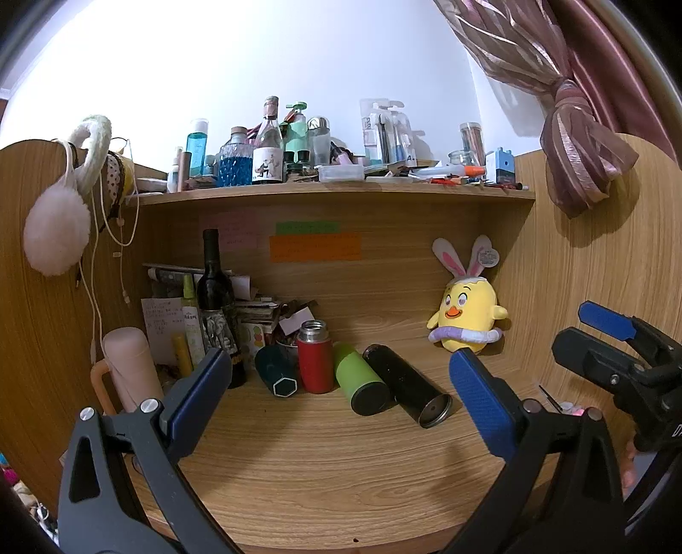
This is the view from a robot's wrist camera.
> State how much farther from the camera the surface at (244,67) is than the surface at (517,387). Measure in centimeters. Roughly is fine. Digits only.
12
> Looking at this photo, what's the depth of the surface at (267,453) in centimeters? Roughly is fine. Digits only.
29
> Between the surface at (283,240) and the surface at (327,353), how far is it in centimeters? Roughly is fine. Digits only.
29
